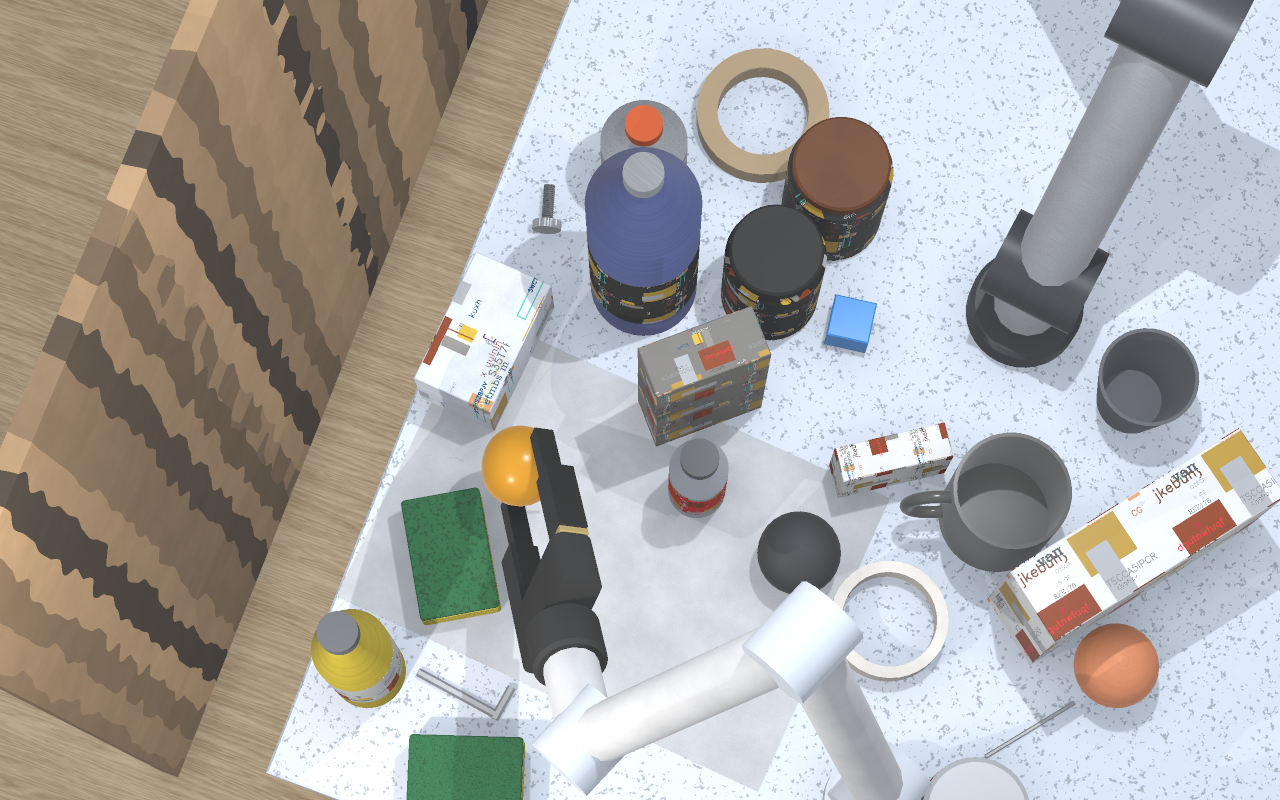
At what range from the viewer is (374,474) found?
3080 mm

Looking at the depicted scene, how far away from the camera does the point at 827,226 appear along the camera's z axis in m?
2.184

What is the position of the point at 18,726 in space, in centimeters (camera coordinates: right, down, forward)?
(-68.1, 35.8, 301.9)

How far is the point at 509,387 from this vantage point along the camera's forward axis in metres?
2.226

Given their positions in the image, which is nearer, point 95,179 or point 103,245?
point 103,245

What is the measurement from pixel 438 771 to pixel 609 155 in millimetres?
504

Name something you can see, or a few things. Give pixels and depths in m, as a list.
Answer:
- sponge [450, 556]: 2.197 m

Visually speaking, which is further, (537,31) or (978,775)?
(537,31)

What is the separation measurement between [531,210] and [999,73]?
0.411 meters

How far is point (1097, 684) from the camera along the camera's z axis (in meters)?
2.153

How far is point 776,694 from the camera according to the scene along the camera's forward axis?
7.237 feet

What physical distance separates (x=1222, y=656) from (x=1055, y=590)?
0.214 meters

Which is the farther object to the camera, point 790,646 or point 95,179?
point 95,179

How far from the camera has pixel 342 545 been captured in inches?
120.56

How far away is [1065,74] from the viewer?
91.35 inches

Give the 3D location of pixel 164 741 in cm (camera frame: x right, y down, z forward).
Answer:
(-49.5, 35.6, 286.9)

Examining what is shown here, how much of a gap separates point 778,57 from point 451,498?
1.512 feet

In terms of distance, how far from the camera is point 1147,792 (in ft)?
7.181
